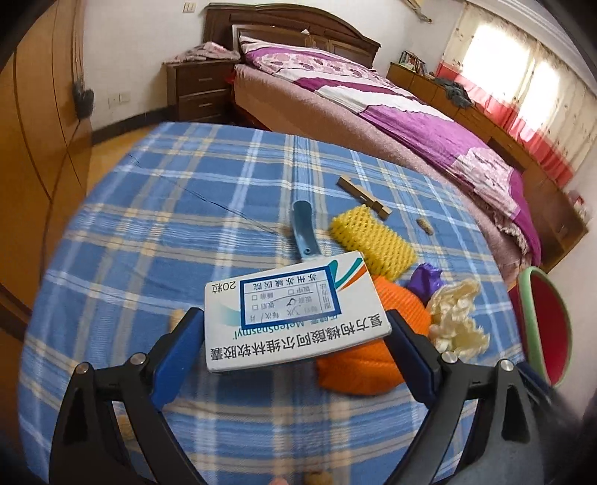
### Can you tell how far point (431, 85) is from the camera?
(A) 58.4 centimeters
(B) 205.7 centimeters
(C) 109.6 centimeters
B

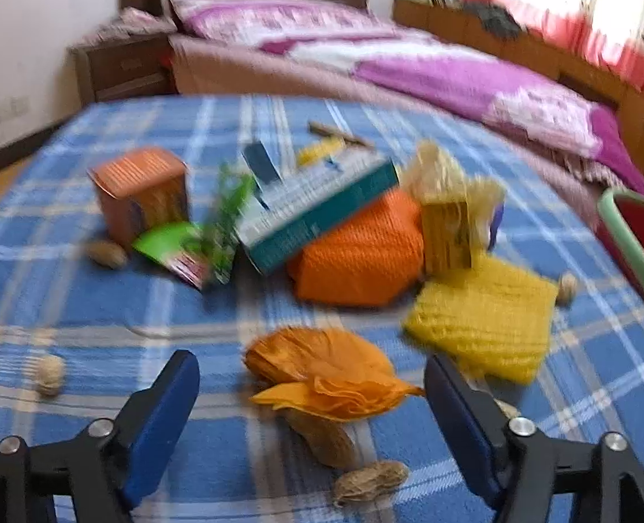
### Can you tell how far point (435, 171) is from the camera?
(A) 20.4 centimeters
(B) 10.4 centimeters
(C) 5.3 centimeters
A

